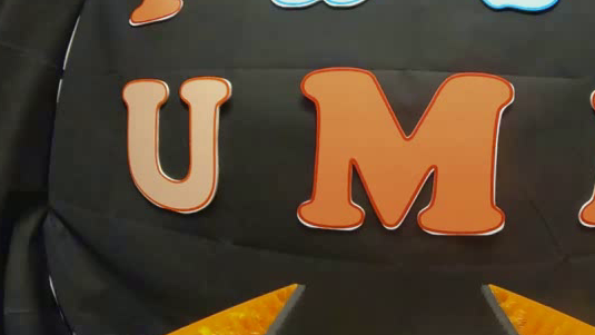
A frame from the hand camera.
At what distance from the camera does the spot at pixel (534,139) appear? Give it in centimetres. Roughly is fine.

52cm

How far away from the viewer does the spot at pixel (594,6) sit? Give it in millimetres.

429mm

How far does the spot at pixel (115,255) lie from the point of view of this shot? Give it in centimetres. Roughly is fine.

88cm

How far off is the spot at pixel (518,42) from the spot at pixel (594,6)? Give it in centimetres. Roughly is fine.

20cm

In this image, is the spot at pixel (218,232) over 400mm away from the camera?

yes

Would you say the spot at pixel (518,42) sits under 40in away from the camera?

yes

